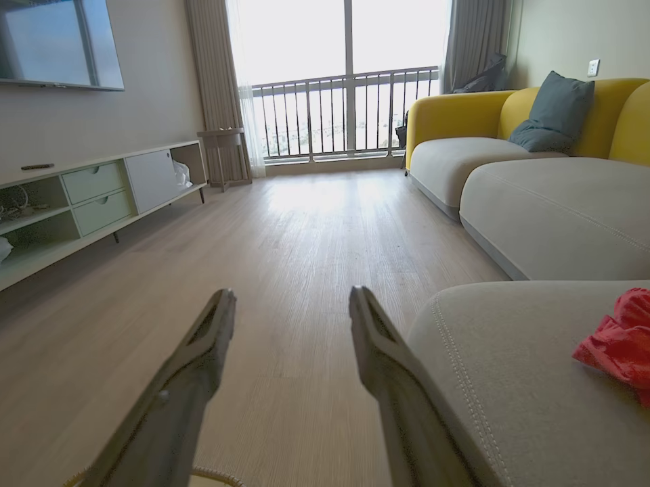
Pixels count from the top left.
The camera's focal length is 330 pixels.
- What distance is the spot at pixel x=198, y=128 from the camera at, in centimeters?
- 298.4 centimeters.
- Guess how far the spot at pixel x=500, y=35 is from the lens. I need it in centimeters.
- 287.7 centimeters.
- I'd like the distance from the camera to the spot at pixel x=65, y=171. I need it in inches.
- 48.4 inches.
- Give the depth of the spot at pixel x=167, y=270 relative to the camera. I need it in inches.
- 55.8 inches.
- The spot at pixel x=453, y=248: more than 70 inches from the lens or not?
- No.
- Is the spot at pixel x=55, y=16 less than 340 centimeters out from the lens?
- Yes.
